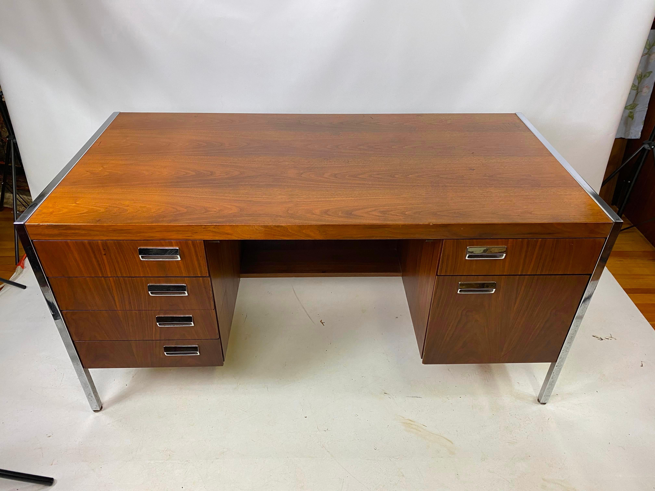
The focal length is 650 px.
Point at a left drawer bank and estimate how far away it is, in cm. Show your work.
Pixel: (136, 301)
Edge pixels: (42, 266), (219, 334)
Span in the image = √((219 - 42)² + (334 - 266)²) = 190 px
Real span ≈ 53.1 cm
Distance from the camera = focal length × real span / span in the image = 650 × 53.1 / 190 = 181.7 cm
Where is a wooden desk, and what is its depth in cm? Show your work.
Pixel: (314, 218)
Edge pixels: (21, 236), (617, 227)
Span in the image = √((617 - 21)² + (236 - 227)²) = 596 px
Real span ≈ 169.8 cm
Distance from the camera = focal length × real span / span in the image = 650 × 169.8 / 596 = 185.2 cm
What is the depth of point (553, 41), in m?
2.312
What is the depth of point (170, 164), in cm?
193.6
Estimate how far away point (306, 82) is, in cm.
240.4
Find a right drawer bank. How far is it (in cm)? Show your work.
Pixel: (506, 298)
Edge pixels: (425, 335), (602, 247)
Span in the image = √((602 - 425)² + (335 - 247)²) = 198 px
Real span ≈ 55.7 cm
Distance from the camera = focal length × real span / span in the image = 650 × 55.7 / 198 = 182.9 cm
